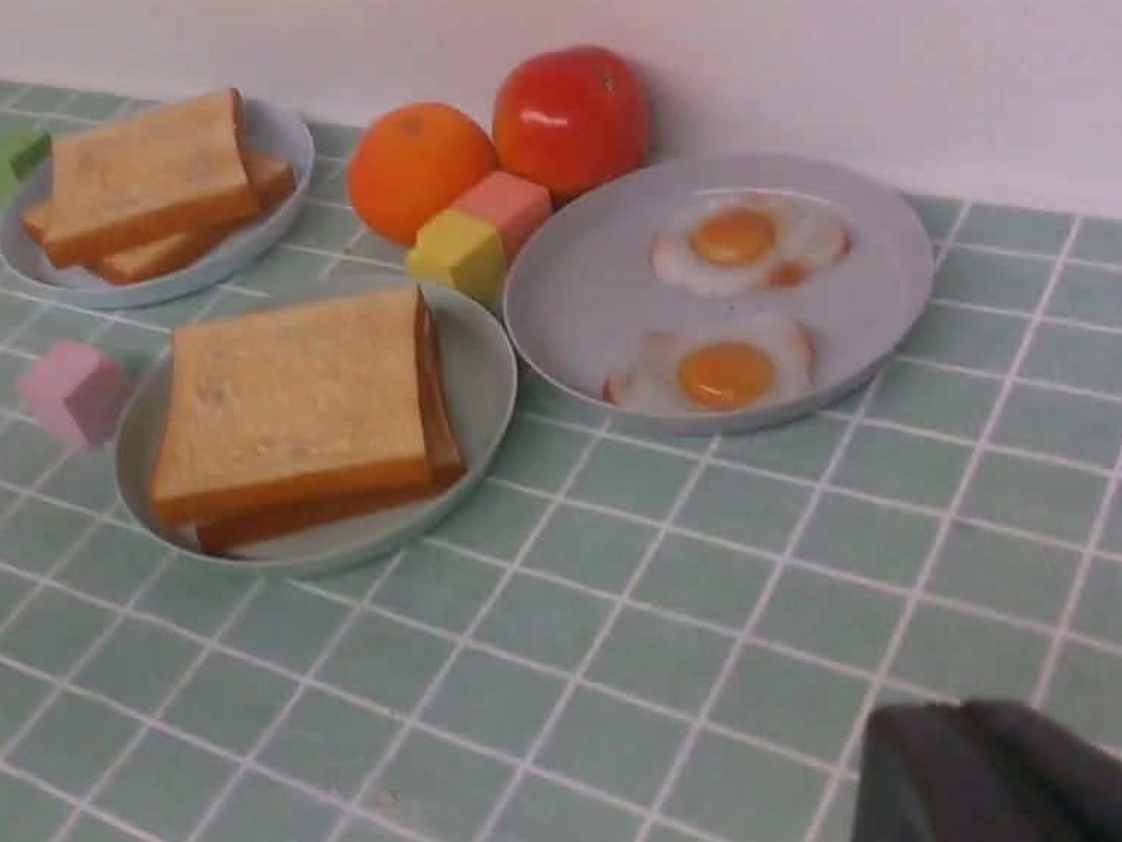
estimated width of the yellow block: 4.6 cm.
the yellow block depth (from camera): 63.1 cm.
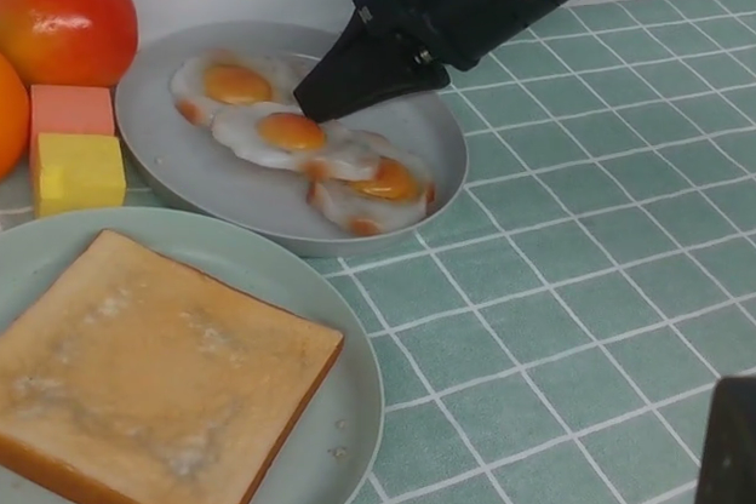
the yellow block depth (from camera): 48.6 cm.
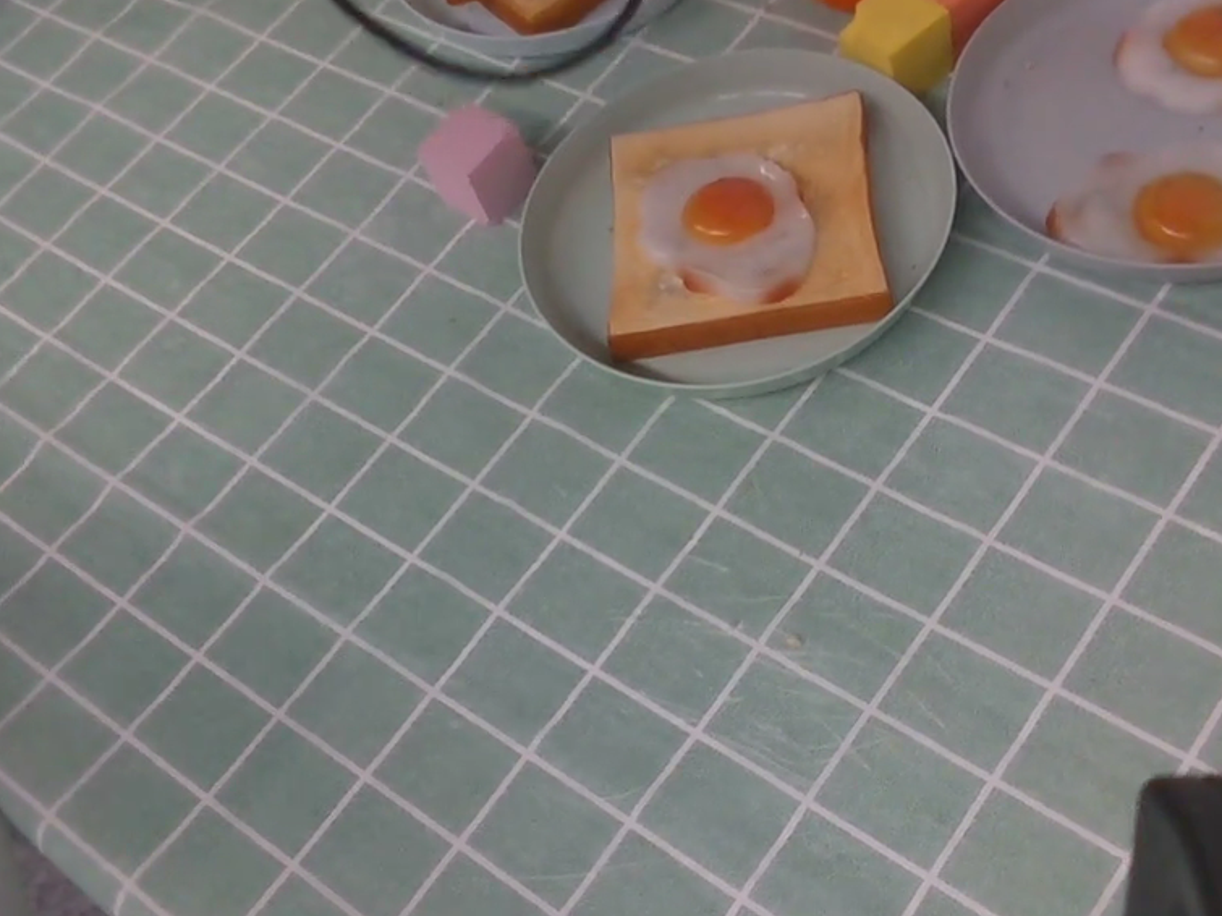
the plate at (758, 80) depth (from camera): 66.7 cm.
